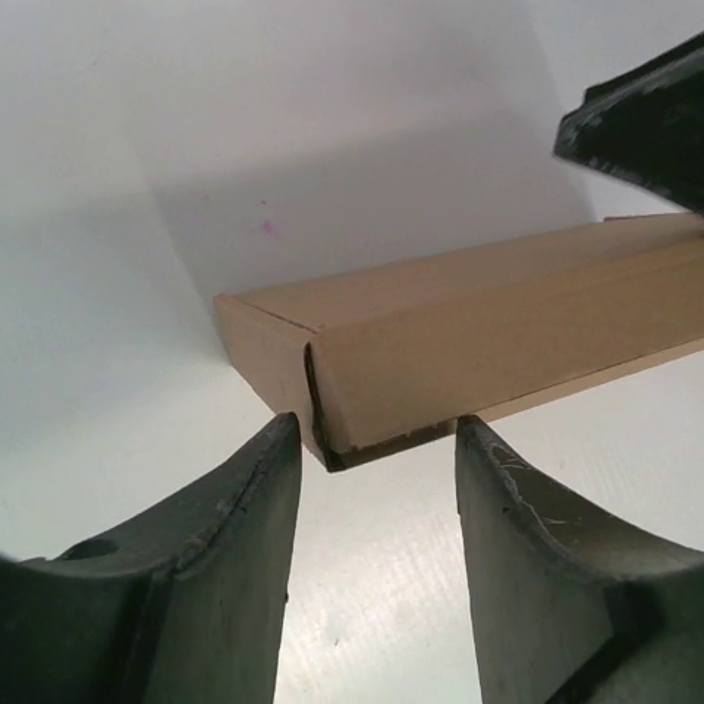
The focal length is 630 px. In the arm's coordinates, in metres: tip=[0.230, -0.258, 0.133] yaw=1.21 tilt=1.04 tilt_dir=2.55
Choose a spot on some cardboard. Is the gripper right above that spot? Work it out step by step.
Cardboard: pixel (395, 348)
Going straight down, the gripper lands at: (376, 429)
Offset right in the picture ~ 0.002 m
Offset up in the picture ~ 0.019 m
Picture right, in the arm's axes = (cos(yaw), sin(yaw)) = (cos(1.21), sin(1.21)) = (0.353, 0.936)
Picture up, in the arm's axes = (-sin(yaw), cos(yaw)) = (-0.936, 0.353)
Move = offset right * picture right + offset up * picture up = 0.002 * (0.353, 0.936) + 0.019 * (-0.936, 0.353) = (-0.017, 0.009) m
Goal = tip + move = (0.230, -0.258) + (-0.017, 0.009) = (0.213, -0.249) m
Length of the move = sqrt((-0.017)**2 + 0.009**2) = 0.019 m
Lined up (within 0.02 m)? 0.019 < 0.02, so yes
